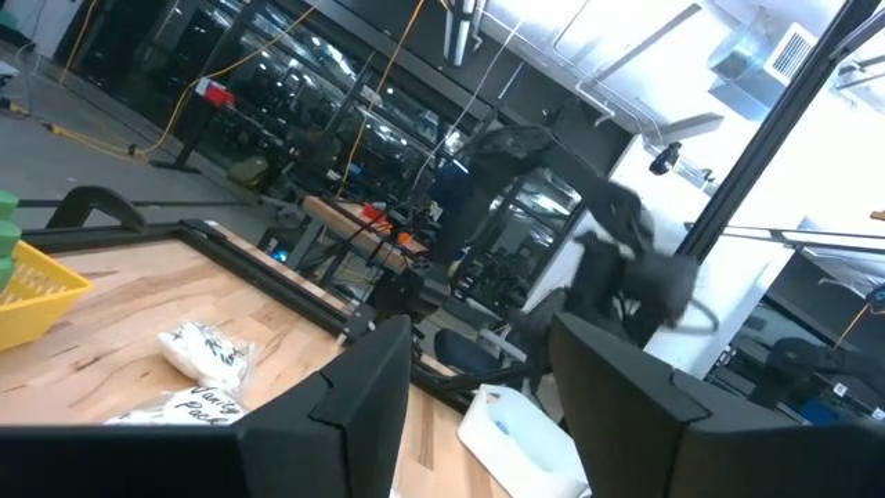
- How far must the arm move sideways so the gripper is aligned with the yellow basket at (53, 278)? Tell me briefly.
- Just about 334 mm to the left.
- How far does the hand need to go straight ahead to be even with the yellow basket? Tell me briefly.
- Estimated 238 mm.
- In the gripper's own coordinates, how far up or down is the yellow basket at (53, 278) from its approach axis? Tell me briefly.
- Move the gripper 88 mm down.
